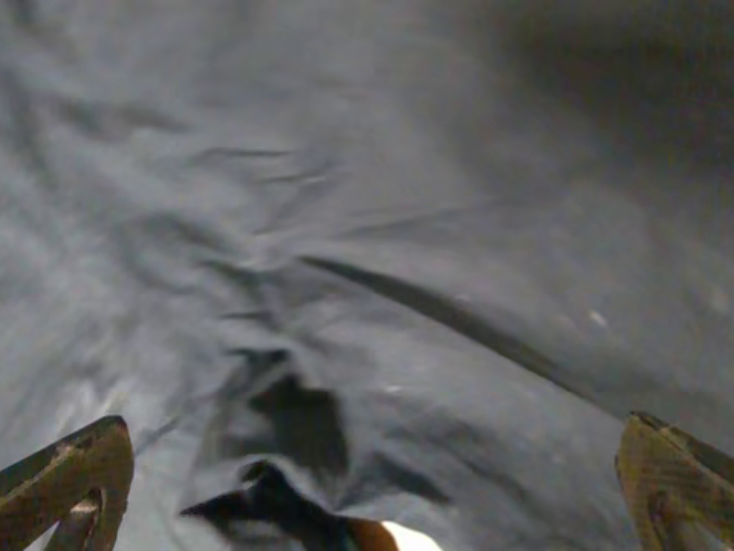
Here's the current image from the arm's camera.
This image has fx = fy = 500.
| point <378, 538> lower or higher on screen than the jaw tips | lower |
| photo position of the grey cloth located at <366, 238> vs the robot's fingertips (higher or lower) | higher |
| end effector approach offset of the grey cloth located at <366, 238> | 6 in |
